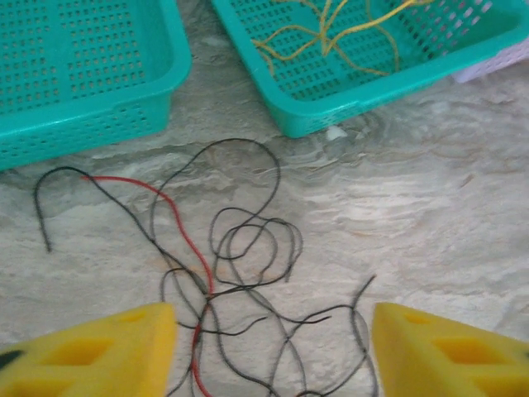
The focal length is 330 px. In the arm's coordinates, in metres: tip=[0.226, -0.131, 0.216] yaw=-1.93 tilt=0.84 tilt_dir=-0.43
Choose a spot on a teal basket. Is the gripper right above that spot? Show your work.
Teal basket: pixel (315, 91)
Where the gripper would land: (256, 328)
Gap right in the picture ≈ 0.060 m
Gap up in the picture ≈ 0.246 m
Picture right, in the arm's axes = (cos(yaw), sin(yaw)) = (cos(-1.93), sin(-1.93)) = (-0.352, -0.936)
Picture up, in the arm's axes = (-sin(yaw), cos(yaw)) = (0.936, -0.352)
Move = gap right × picture right + gap up × picture up = 0.060 × (-0.352, -0.936) + 0.246 × (0.936, -0.352) = (0.209, -0.143) m
Target = tip + move = (0.226, -0.131) + (0.209, -0.143) = (0.435, -0.274) m
Distance to move = √(0.209² + (-0.143)²) = 0.253 m
Lined up (within 0.02 m)? 0.253 ≥ 0.02, so no
